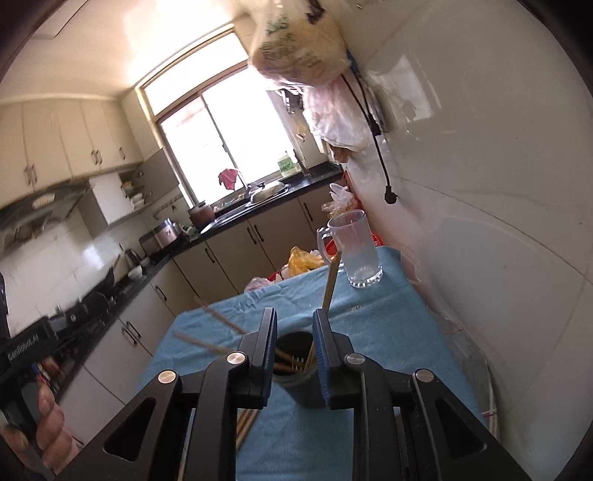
depth separation the spot at pixel column 367, row 116 to the spot at pixel column 222, row 198: 63.0 inches.
range offset the spot at pixel column 240, row 199 behind the spot at pixel column 387, row 294: 62.3 inches.
the spot at pixel column 413, row 271-the spot at pixel column 227, row 346 closer to camera: The spot at pixel column 227, row 346.
the spot at pixel column 252, row 259 camera range: 64.9 inches.
